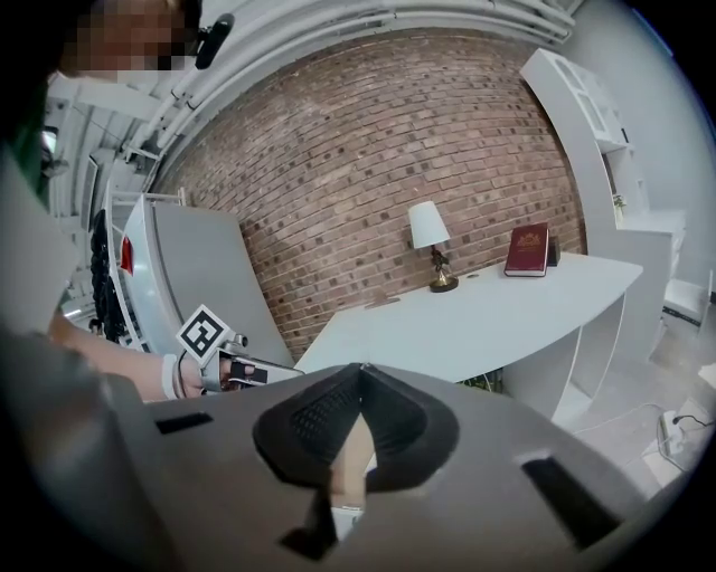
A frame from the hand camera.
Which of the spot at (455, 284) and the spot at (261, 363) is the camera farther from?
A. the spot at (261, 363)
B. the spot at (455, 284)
B. the spot at (455, 284)

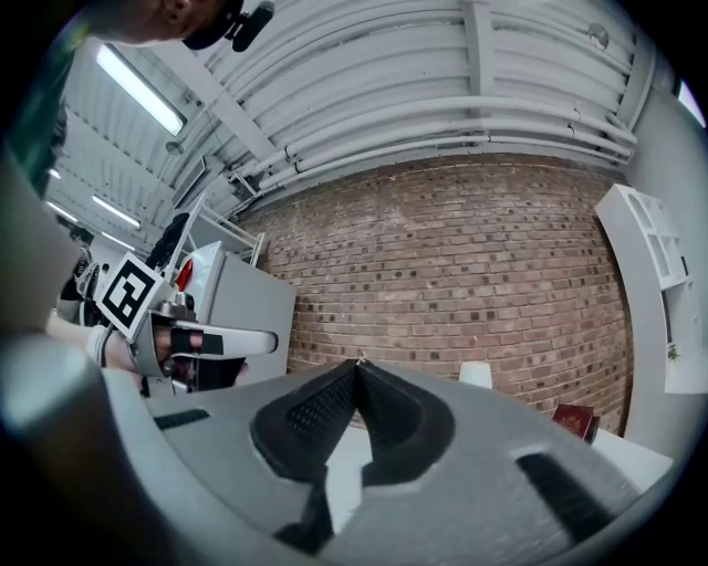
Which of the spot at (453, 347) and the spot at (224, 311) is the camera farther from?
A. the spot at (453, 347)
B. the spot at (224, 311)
A. the spot at (453, 347)

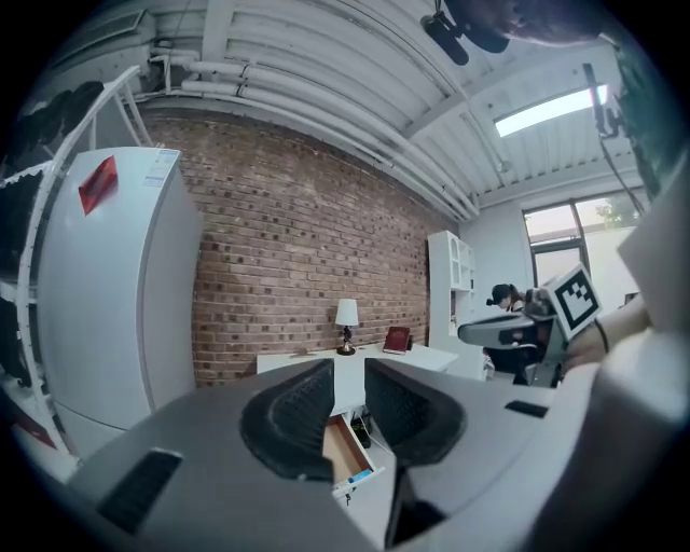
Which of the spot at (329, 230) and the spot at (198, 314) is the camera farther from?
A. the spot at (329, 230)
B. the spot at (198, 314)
A. the spot at (329, 230)

